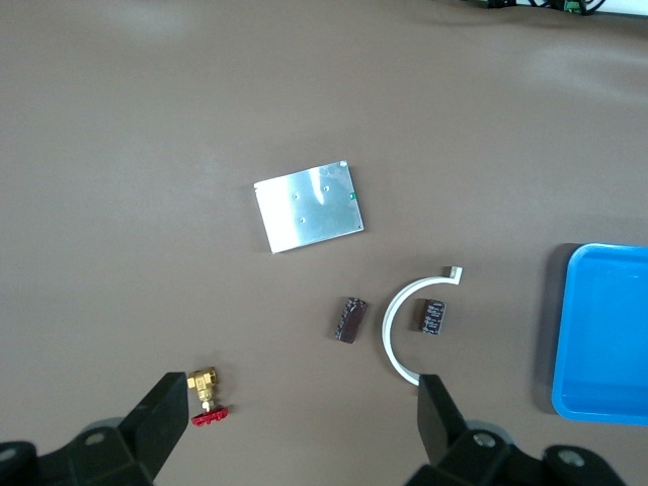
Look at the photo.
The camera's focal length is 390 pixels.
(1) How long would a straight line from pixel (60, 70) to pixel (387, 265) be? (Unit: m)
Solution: 0.55 m
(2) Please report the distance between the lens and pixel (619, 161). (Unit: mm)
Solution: 584 mm
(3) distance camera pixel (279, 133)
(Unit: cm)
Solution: 57 cm
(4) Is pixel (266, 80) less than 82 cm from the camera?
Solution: yes
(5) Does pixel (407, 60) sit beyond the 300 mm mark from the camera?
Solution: yes
